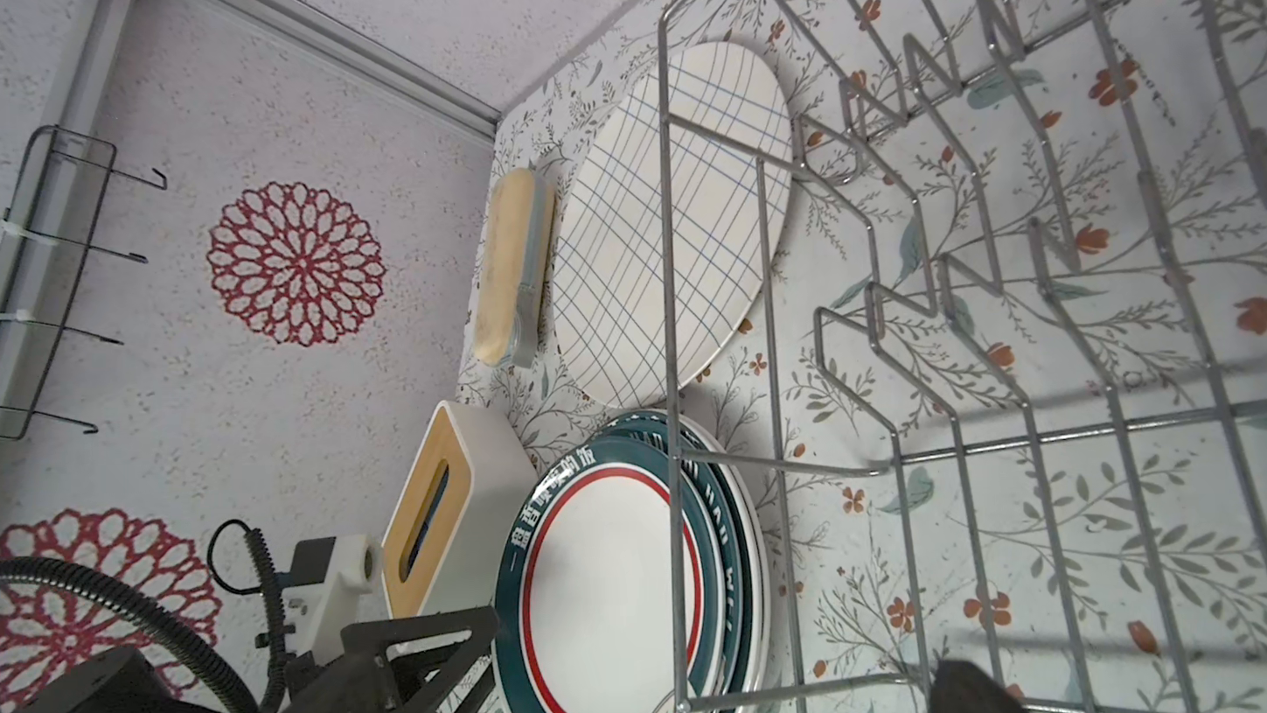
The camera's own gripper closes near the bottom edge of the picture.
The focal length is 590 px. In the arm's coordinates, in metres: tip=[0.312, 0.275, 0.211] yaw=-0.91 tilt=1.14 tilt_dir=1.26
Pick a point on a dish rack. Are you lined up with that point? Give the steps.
Dish rack: at (924, 62)
Going straight down, the gripper lands at: (1064, 647)
Error right in the picture ≈ 0.002 m
Error up in the picture ≈ 0.250 m
Picture right, in the arm's axes = (cos(yaw), sin(yaw)) = (cos(-0.91), sin(-0.91)) = (0.614, -0.790)
Picture up, in the arm's axes = (-sin(yaw), cos(yaw)) = (0.790, 0.614)
Move = error right * picture right + error up * picture up = 0.002 * (0.614, -0.790) + 0.250 * (0.790, 0.614) = (0.199, 0.152) m
Target = tip + move = (0.312, 0.275) + (0.199, 0.152) = (0.511, 0.427) m
Length of the move = sqrt(0.199^2 + 0.152^2) = 0.250 m
Lined up (within 0.02 m)? 0.250 >= 0.02, so no
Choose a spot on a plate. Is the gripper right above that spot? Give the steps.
Plate: at (727, 92)
Going straight down, the gripper lands at: (1064, 647)
Error right in the picture ≈ -0.122 m
Error up in the picture ≈ 0.322 m
Picture right, in the arm's axes = (cos(yaw), sin(yaw)) = (cos(-0.91), sin(-0.91)) = (0.614, -0.790)
Picture up, in the arm's axes = (-sin(yaw), cos(yaw)) = (0.790, 0.614)
Move = error right * picture right + error up * picture up = -0.122 * (0.614, -0.790) + 0.322 * (0.790, 0.614) = (0.179, 0.294) m
Target = tip + move = (0.312, 0.275) + (0.179, 0.294) = (0.491, 0.569) m
Length of the move = sqrt(0.179^2 + 0.294^2) = 0.344 m
Lined up (within 0.02 m)? 0.344 >= 0.02, so no
